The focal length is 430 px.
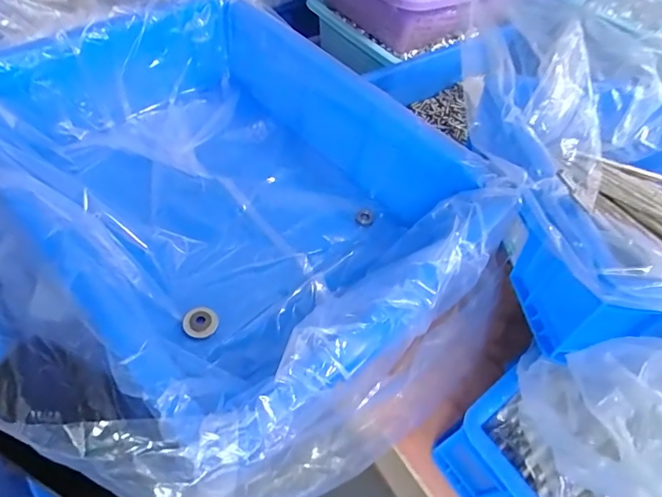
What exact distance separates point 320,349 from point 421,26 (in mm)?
601

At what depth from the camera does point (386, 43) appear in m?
0.751

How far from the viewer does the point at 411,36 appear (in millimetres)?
705

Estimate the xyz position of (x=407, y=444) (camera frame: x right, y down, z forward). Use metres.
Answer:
(0.078, 0.197, 0.432)

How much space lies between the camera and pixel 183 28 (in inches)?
18.87

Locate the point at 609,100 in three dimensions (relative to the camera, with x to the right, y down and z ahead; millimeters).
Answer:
(297, -158, 457)

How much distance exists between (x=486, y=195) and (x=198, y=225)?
266 millimetres

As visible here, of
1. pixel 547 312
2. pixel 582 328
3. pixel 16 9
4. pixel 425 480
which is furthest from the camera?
pixel 16 9

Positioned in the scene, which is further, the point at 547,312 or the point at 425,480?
the point at 425,480

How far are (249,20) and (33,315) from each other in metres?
0.378

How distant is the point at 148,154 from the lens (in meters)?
0.461

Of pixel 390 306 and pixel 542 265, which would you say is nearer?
pixel 390 306

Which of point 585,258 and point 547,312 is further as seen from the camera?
point 547,312

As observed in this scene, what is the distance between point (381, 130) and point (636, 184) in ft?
1.041

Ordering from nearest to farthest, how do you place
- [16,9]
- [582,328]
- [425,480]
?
[582,328], [425,480], [16,9]

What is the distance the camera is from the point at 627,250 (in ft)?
0.936

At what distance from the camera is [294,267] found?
411mm

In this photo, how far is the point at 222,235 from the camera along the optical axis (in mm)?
420

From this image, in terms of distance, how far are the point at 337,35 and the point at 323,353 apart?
72.2 cm

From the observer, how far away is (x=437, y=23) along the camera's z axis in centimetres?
69.9

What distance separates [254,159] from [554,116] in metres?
0.329

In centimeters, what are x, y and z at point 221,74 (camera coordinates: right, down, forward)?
(-13.9, -22.0, 54.5)

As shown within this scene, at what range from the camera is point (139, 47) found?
46.7cm
